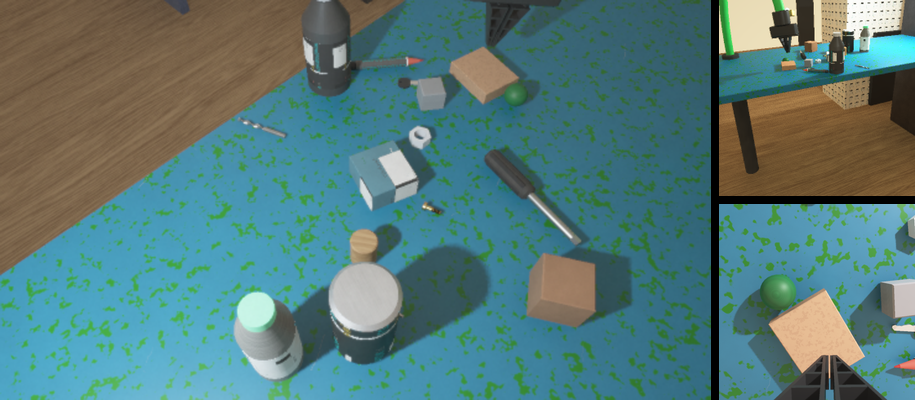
Q1. Camera-to-block near x=903, y=298 range (millimeters)?
A1. 189

Q2. Can you tell how far the ball near x=777, y=292 is from the camera (millimeters)?
A2. 181

Q3. I want to know how far the spot at pixel x=801, y=261 is from the camera. Report lengths in millimeters.
A3. 210

Q4. At what distance from the camera does the box near x=815, y=332 appear (millimeters)?
A4. 201

Q5. I'd like to know the distance between the ball near x=777, y=292 and the block near x=903, y=298. Report lengths in millimeters.
A5. 113

Q6. How far off is the spot at pixel x=721, y=327 from whoever took this picture (millimeters)?
A6. 216

